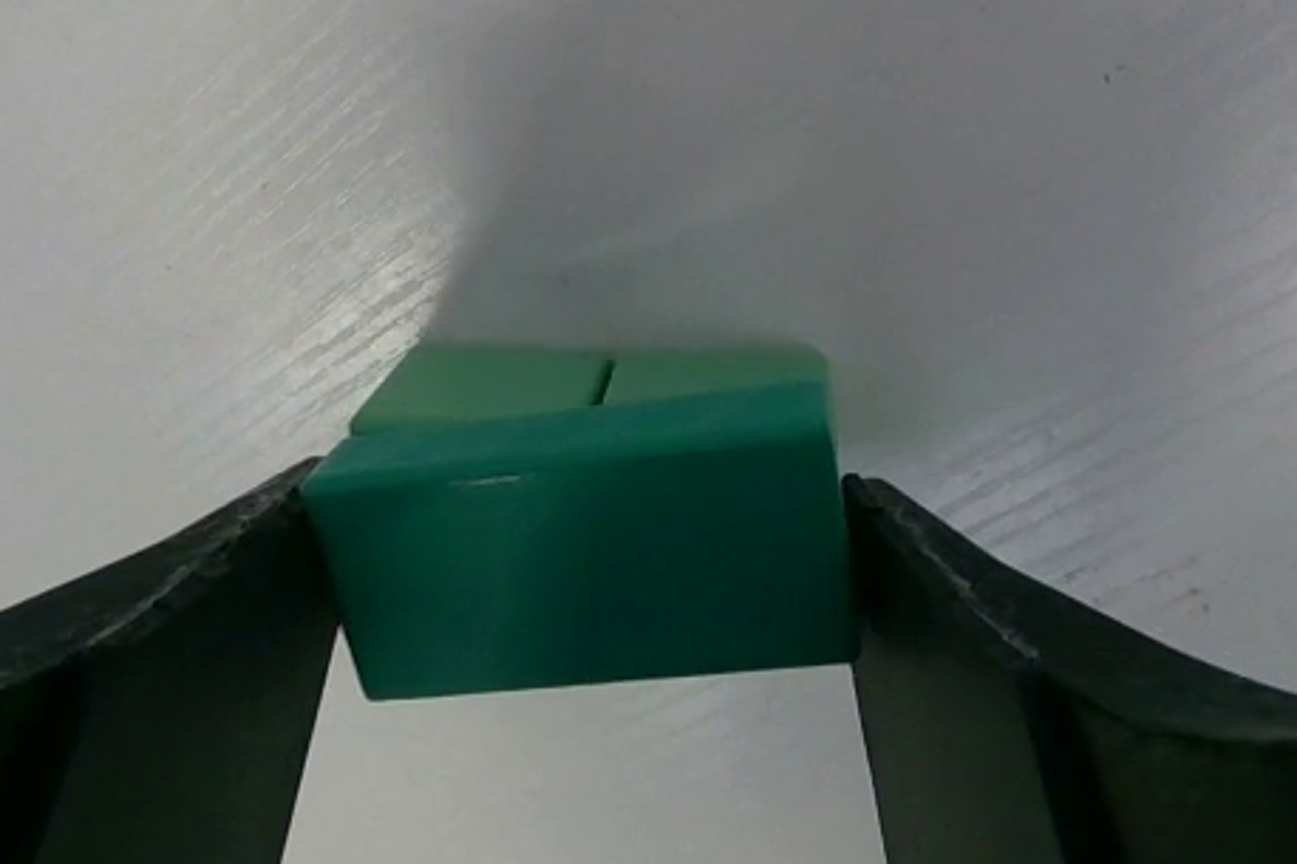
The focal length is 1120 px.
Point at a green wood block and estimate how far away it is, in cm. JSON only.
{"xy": [579, 562], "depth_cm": 12.1}
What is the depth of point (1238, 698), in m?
0.074
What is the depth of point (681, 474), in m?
0.116
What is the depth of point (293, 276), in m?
0.164
